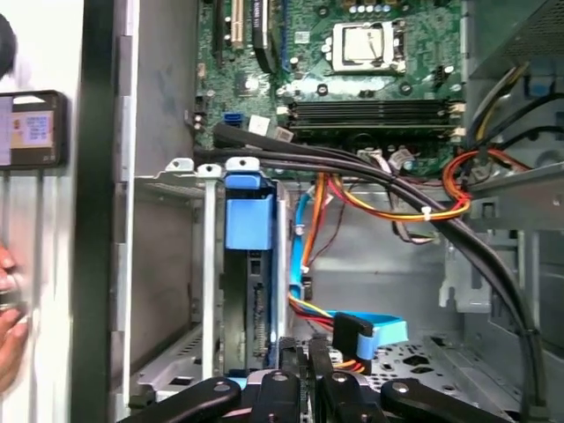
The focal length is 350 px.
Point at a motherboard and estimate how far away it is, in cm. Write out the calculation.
Position in the image: (353, 75)
Edge pixels: (197, 87), (463, 87)
Span in the image = 463 - 197 = 266 px
Real span ≈ 24.4 cm
Depth = focal length * real span / span in the image = 350 * 24.4 / 266 = 32.1 cm
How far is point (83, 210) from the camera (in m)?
0.17
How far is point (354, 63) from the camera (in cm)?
31.4
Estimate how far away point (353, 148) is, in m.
0.30
